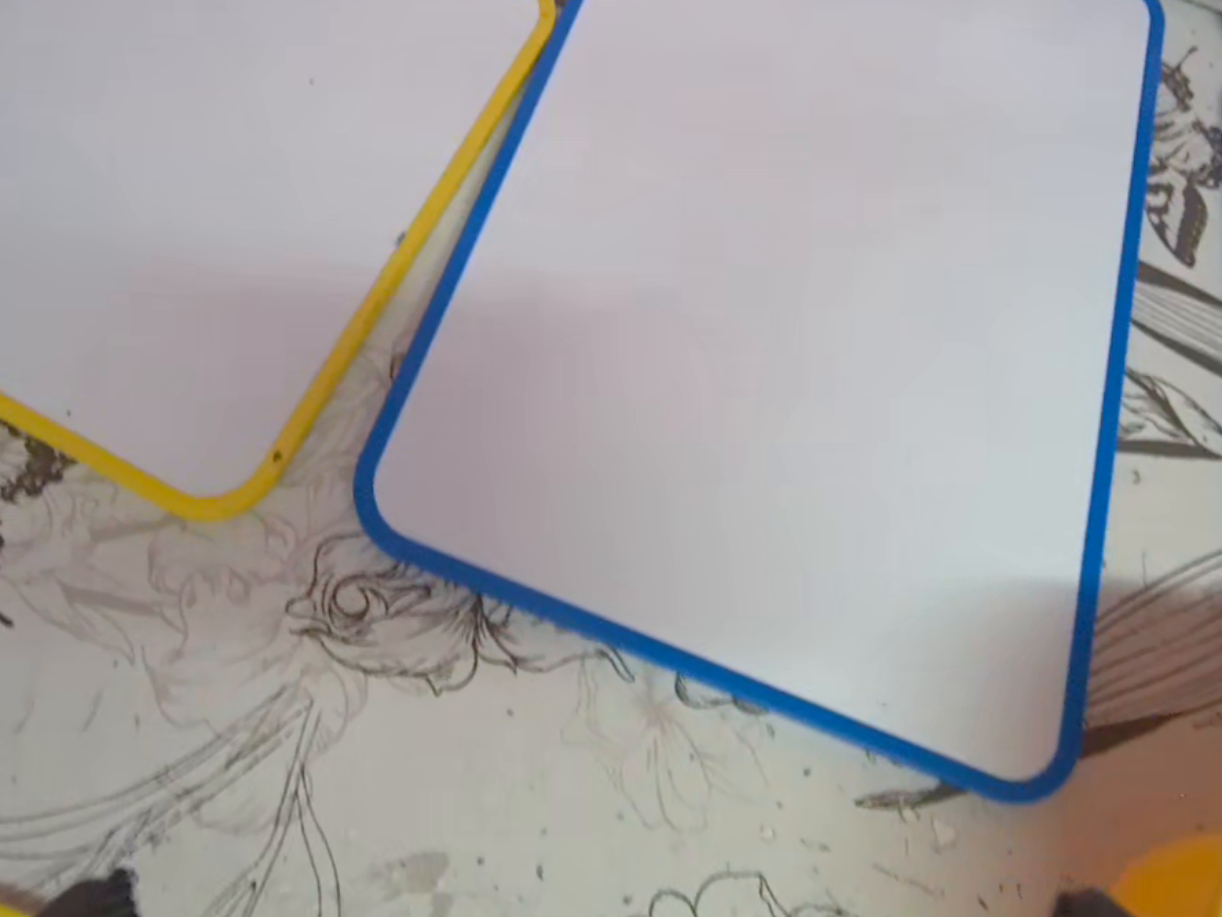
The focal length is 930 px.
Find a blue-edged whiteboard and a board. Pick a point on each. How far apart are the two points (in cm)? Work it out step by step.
Blue-edged whiteboard: at (750, 410), depth ≈ 28.1 cm
Board: at (25, 66), depth ≈ 29.6 cm
Difference across the image ≈ 25.1 cm
Depth difference = 29.6 - 28.1 = 1.5 cm
Distance = sqrt(difference across the image^2 + depth difference^2) = sqrt(25.1^2 + 1.5^2) = 25.1 cm
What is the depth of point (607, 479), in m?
0.27
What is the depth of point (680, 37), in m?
0.33
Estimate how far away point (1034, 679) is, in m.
0.26
